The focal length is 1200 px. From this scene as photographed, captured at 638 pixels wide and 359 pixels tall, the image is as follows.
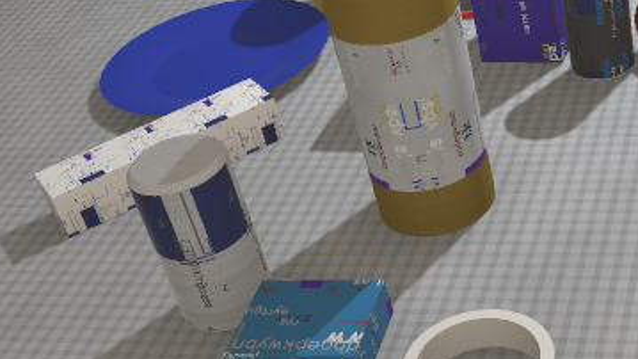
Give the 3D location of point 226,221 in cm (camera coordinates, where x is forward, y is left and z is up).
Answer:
(78.2, 5.8, -2.7)

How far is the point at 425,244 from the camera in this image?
2.788 ft

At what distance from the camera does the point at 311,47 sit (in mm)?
1122

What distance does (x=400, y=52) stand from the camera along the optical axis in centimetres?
77.7

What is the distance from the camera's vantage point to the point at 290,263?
871 mm

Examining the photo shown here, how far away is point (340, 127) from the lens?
40.02 inches

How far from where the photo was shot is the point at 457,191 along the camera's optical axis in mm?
838

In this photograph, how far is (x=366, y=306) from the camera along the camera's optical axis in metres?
0.76

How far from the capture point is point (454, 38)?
2.598 feet

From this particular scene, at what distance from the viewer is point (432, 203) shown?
0.84 meters
